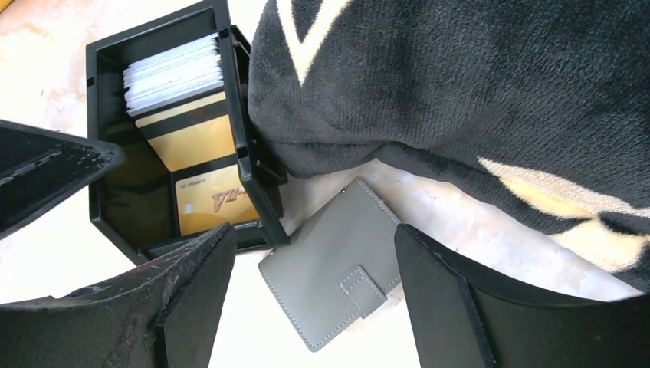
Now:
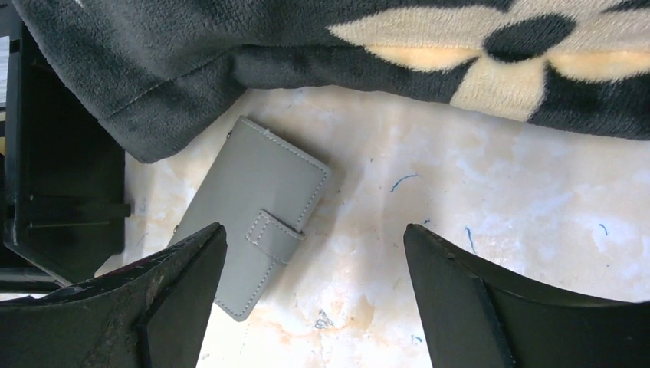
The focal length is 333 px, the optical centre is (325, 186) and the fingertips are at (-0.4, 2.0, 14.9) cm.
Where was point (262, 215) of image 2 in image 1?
[358, 270]
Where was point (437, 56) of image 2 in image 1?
[557, 205]
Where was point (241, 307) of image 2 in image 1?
[317, 341]
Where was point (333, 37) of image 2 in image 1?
[478, 164]
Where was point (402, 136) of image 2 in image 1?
[489, 239]
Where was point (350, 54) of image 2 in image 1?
[485, 178]
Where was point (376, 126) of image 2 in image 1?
[468, 222]
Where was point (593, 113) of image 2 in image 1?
out of view
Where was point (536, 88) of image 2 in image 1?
[632, 257]
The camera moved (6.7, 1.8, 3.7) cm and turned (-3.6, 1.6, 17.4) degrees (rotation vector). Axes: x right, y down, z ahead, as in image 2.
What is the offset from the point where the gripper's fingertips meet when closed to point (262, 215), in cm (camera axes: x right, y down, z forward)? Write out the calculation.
In image 1: (358, 270)
Lens distortion: small
Without the rotation = (358, 270) rotated by (3.6, -1.6, -17.4) degrees = (369, 236)
Parallax in x = 369 - 262 = 107 px
Pixels from centre = 369 - 325 = 44 px
Depth = (focal length * move right - pixels from centre * move ahead) / parallax = (333 * 6.7 - 44 * 3.7) / 107 = (2231.1 - 162.8) / 107 = 2068.3 / 107 = 19.3 cm
Right of the camera = (x - centre x) * depth / focal length = (262 - 325) * 19.3 / 333 = -3.7 cm
Down from the camera = (y - centre y) * depth / focal length = (215 - 186) * 19.3 / 333 = 1.7 cm
Offset = (right, down, depth) - fingertips = (-3.7, 1.7, 19.3) - (-0.4, 2.0, 14.9) = (-3.3, -0.3, 4.4) cm
Would the fingertips close on that exact spot? no
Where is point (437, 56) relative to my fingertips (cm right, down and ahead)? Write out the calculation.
In image 1: (557, 205)
Lens distortion: small
Without the rotation = (557, 205) rotated by (3.6, -1.6, -17.4) degrees = (537, 116)
Parallax in x = 537 - 437 = 100 px
Pixels from centre = 537 - 325 = 212 px
Depth = (focal length * move right - pixels from centre * move ahead) / parallax = (333 * 6.7 - 212 * 3.7) / 100 = (2231.1 - 784.4) / 100 = 1446.7 / 100 = 14.5 cm
Right of the camera = (x - centre x) * depth / focal length = (437 - 325) * 14.5 / 333 = 4.9 cm
Down from the camera = (y - centre y) * depth / focal length = (56 - 186) * 14.5 / 333 = -5.7 cm
Offset = (right, down, depth) - fingertips = (4.9, -5.7, 14.5) - (-0.4, 2.0, 14.9) = (5.3, -7.7, -0.4) cm
Would the fingertips close on that exact spot? no
